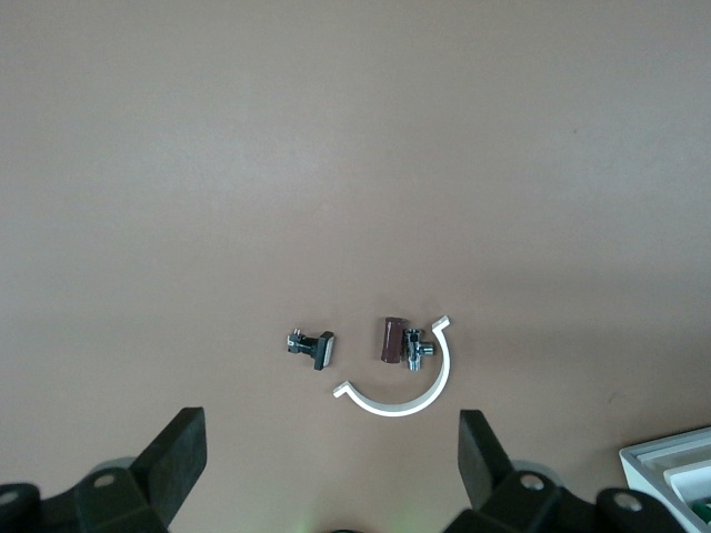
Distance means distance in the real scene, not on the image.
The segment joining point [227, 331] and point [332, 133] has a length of 32.7 cm.
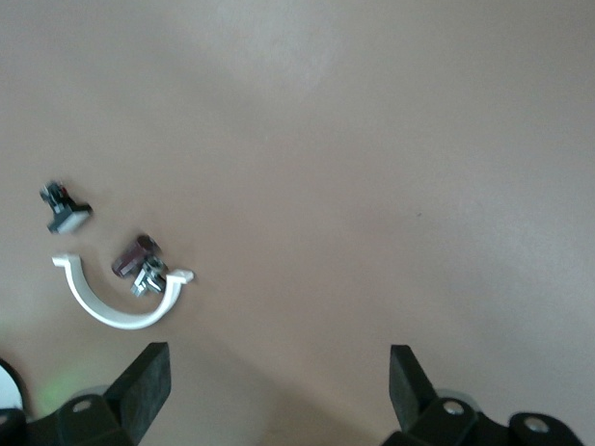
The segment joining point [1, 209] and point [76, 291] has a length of 16.4 cm.
